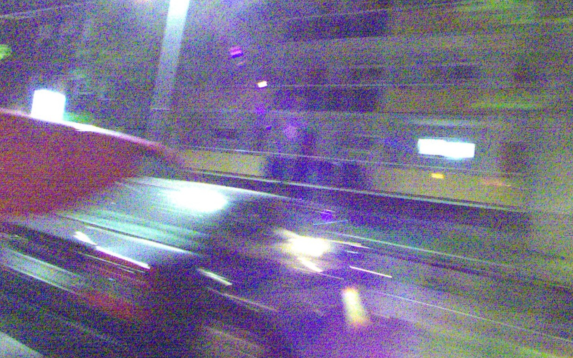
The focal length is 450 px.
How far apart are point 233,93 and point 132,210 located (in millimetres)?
16952

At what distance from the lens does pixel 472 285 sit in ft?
28.8

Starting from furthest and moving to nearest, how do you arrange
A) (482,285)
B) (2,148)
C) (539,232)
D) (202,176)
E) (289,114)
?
(202,176) > (289,114) > (482,285) > (2,148) > (539,232)

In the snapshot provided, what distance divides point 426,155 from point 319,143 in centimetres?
444

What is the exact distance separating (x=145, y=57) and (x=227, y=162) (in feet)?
17.9

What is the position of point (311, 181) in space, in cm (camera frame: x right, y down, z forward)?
(97, 11, 1733)

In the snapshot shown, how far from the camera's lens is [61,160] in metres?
4.93

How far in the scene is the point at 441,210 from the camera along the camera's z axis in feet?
52.7

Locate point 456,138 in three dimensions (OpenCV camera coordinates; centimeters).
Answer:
(613, -139, 1611)

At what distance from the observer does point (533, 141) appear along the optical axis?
3.05m

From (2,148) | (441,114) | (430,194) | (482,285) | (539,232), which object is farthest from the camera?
(441,114)

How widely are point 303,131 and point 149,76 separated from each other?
705 centimetres

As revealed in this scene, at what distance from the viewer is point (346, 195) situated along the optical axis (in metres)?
18.0

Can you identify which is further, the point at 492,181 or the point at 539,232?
the point at 492,181

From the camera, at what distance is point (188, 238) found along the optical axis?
469 cm

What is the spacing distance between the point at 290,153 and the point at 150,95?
21.0 ft

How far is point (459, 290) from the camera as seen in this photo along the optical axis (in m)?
8.87

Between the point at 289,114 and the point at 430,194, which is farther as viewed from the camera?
the point at 289,114

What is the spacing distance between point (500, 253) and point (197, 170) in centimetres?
1371

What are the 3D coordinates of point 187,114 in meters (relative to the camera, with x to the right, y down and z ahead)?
(-4.68, -2.93, 21.18)

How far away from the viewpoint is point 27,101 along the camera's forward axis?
26452 mm

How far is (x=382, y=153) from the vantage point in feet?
57.1

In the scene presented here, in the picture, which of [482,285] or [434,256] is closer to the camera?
[482,285]
